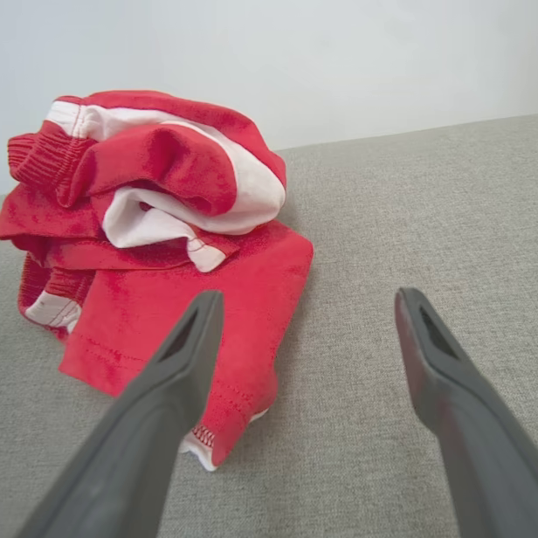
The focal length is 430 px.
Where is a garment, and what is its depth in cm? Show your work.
Pixel: (146, 199)
Edge pixels: (109, 392), (186, 100)
Size in pixels = √((186 - 109)² + (392 - 100)²) = 302 px
Real size ≈ 15.4 cm
Depth = focal length · real size / size in pixels = 430 · 15.4 / 302 = 21.9 cm
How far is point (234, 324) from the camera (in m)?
0.18
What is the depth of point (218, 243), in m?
0.22
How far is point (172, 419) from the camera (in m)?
0.08
